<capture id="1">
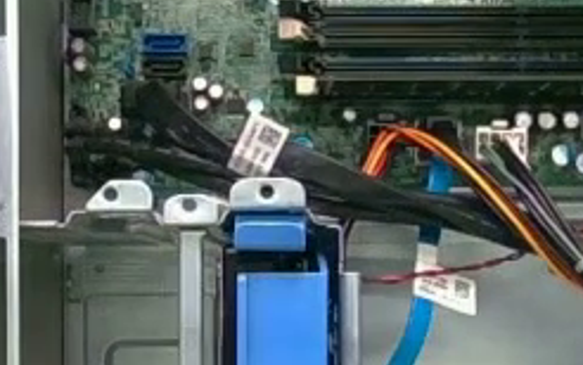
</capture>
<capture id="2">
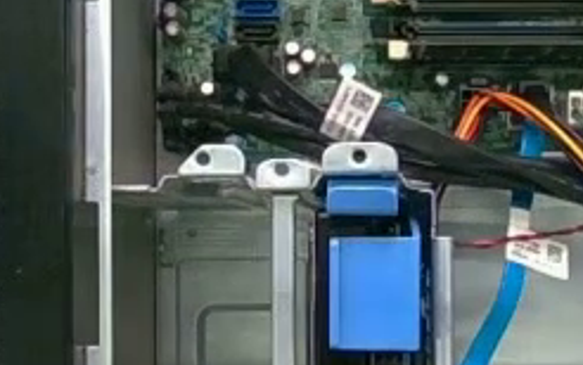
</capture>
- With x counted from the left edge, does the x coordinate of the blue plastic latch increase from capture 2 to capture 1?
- No
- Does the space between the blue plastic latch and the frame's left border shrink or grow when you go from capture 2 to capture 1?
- Shrink
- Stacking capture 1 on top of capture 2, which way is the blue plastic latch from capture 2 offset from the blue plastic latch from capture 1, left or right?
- Right
